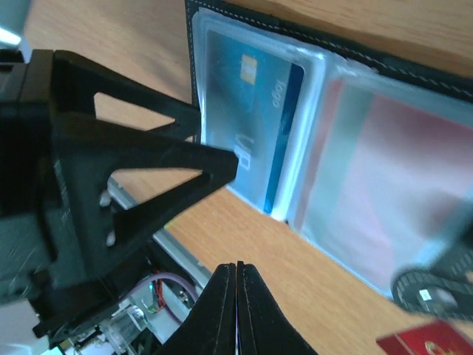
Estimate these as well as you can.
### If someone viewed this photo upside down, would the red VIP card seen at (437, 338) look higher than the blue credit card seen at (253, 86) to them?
Yes.

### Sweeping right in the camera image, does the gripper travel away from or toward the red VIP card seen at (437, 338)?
Toward.

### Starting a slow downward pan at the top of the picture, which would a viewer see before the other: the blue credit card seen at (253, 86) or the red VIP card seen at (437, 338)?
The blue credit card.

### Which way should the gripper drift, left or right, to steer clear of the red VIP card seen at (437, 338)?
Left.

